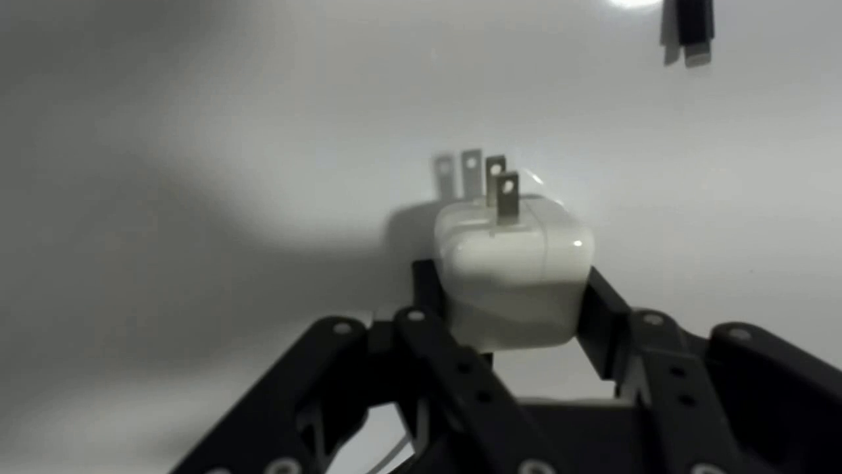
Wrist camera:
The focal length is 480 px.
The estimated width of the white wall charger is 2 inches.
The camera is separated from the white wall charger by 5 inches.
